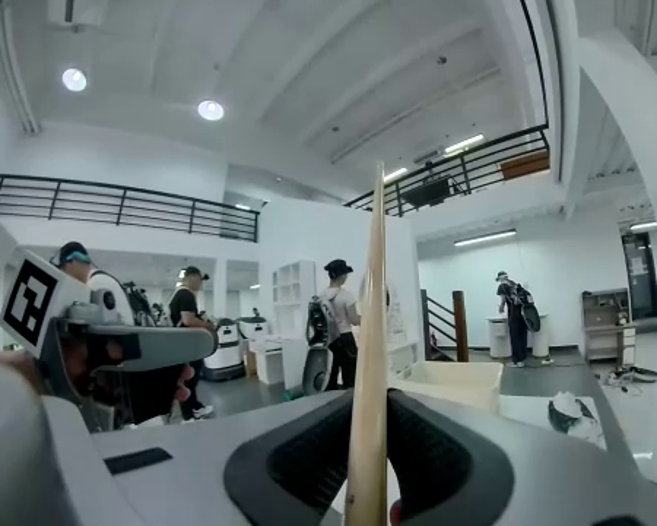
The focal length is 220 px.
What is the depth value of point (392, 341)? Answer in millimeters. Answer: approximately 2060 mm
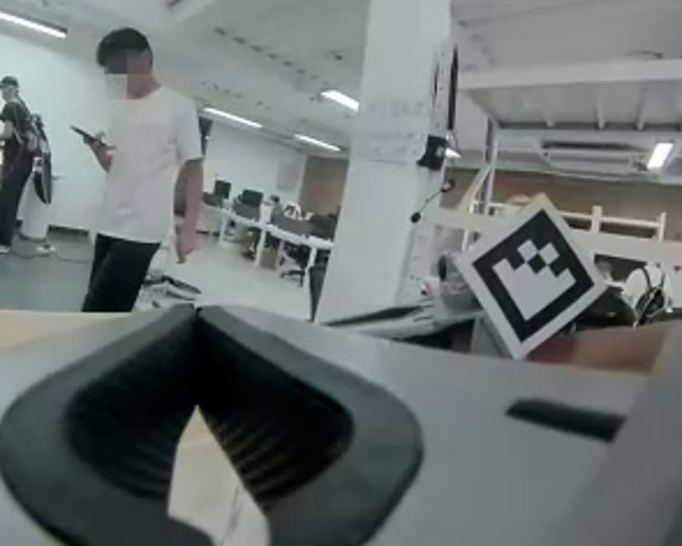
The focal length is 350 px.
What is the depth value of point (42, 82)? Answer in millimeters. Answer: approximately 2420 mm
